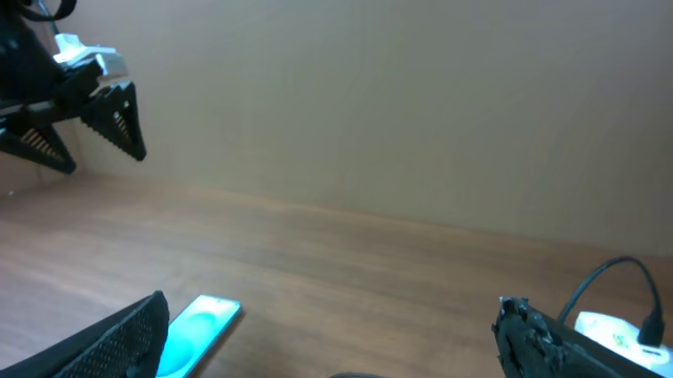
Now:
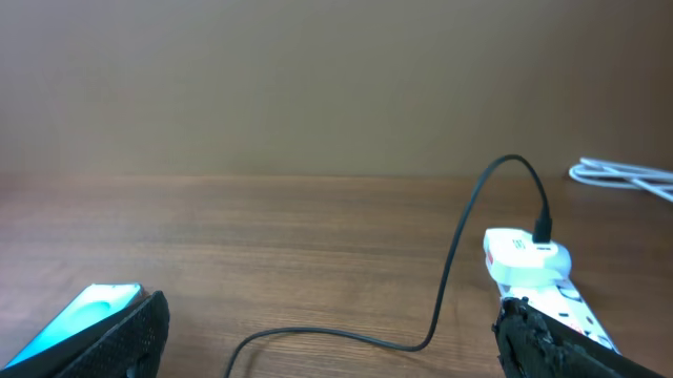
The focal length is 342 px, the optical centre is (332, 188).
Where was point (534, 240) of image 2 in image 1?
[640, 341]
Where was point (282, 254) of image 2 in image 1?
[363, 297]
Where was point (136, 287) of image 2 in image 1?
[236, 305]
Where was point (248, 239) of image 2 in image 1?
[332, 276]
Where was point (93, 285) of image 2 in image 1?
[201, 295]
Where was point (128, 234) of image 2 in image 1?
[229, 252]
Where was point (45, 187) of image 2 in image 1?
[165, 196]
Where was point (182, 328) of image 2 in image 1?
[272, 353]
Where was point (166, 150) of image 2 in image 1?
[265, 177]
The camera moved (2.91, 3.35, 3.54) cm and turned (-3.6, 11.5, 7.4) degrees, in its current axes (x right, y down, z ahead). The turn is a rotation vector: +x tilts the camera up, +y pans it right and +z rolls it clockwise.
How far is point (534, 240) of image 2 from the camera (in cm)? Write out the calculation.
Same point in image 1: (640, 341)
Lens distortion: small
Without the rotation = (640, 341) rotated by (3.6, -11.5, -7.4) degrees = (541, 267)
Shift in y = 267 - 240 = 27 px
Pixels from centre = 267 - 188 = 79 px
Depth = (focal length * move down - pixels from centre * move ahead) / shift = (342 * 3.35 - 79 * 3.54) / 27 = (1145.7 - 279.66) / 27 = 866.04 / 27 = 32.1 cm
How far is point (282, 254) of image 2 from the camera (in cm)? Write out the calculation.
Same point in image 1: (363, 297)
Lens distortion: small
Without the rotation = (363, 297) rotated by (3.6, -11.5, -7.4) degrees = (307, 273)
Shift in x = 307 - 282 = 25 px
Pixels from centre = 307 - 332 = -25 px
Depth = (focal length * move right - pixels from centre * move ahead) / shift = (342 * 2.91 - (-25) * 3.54) / 25 = (995.22 - (-88.5)) / 25 = 1083.72 / 25 = 43.3 cm
